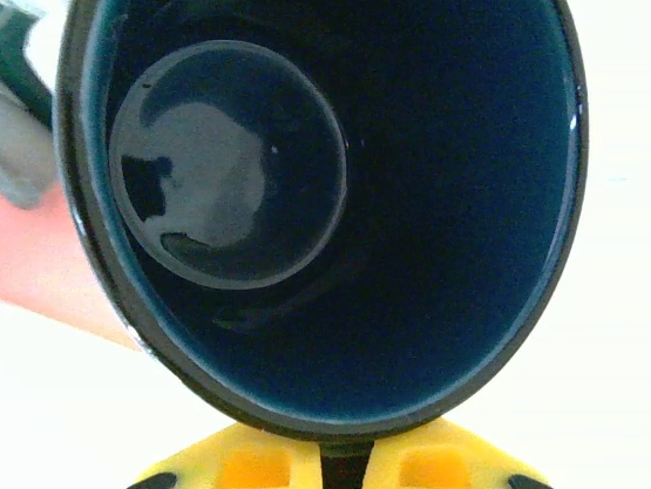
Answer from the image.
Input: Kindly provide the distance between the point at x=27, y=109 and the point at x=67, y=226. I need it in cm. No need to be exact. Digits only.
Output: 13
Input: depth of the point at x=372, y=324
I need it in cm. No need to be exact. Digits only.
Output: 11
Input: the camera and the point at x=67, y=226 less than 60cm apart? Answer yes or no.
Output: yes
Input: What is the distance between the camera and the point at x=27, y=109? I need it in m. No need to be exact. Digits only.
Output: 0.47
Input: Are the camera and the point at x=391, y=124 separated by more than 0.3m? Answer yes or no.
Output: no
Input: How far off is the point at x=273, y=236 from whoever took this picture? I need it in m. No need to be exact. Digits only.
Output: 0.14
